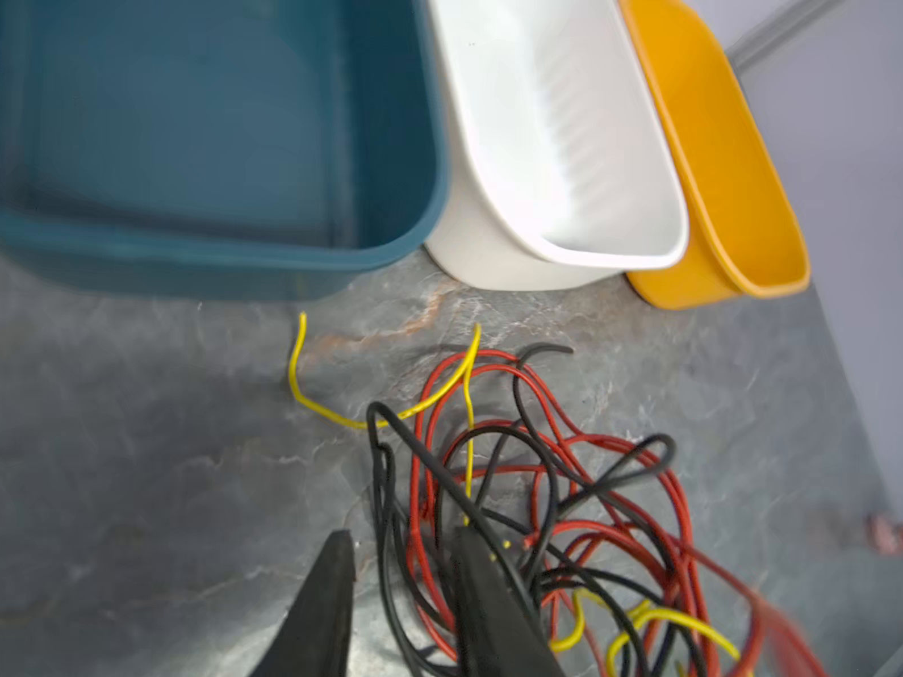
Prompt: Would the yellow bin located at (x=745, y=247) be too far away for the gripper fingertips to reach if they can move at most 1000 mm in a straight line?
Response: no

Prompt: Gripper should close in on the teal bin located at (x=166, y=147). Down or up in the image?
Response: up

Prompt: If you had to move the white plastic tray located at (x=567, y=209) by hand to line it up with the gripper, which sideways direction in the image would you move it?
Response: left

